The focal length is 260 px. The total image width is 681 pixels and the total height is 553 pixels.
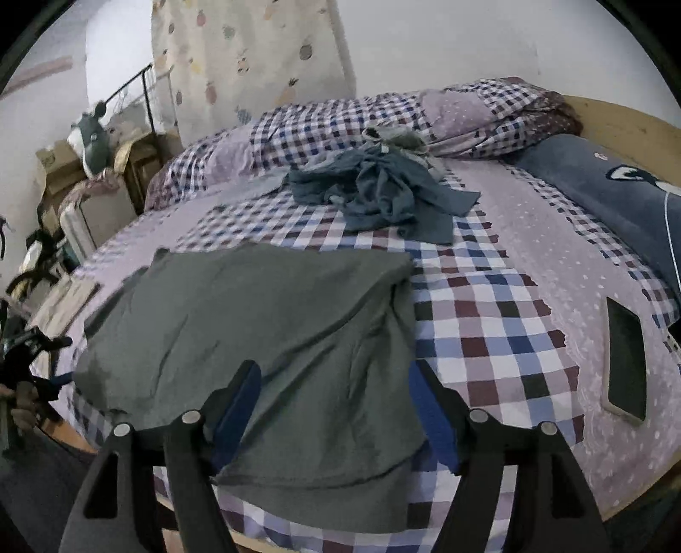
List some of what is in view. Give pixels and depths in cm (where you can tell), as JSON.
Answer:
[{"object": "folded checked quilt", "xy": [341, 123], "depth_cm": 76.0}, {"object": "bed", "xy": [490, 323], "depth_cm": 21.6}, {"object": "dark blue pillow", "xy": [617, 192]}, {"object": "phone", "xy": [626, 366]}, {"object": "grey garment", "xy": [256, 332], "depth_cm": 24.1}]

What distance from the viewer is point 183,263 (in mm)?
380

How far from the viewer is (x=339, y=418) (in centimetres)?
16.7

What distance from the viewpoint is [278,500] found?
0.13 m

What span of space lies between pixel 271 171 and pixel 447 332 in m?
0.80

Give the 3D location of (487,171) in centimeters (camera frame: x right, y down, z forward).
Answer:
(46.8, -38.2, 64.8)

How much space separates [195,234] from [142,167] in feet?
3.78

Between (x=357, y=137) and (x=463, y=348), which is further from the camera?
(x=357, y=137)

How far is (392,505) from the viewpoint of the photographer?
0.392ft

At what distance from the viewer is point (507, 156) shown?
2.467 feet

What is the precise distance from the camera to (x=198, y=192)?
2.892ft

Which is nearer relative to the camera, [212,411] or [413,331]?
[212,411]

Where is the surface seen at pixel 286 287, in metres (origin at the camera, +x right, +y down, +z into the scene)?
(-0.055, -0.008, 0.285)

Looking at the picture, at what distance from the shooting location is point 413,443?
144 mm

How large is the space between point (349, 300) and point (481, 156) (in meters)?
0.87

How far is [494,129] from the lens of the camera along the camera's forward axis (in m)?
0.65

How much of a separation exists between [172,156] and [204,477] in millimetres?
1889
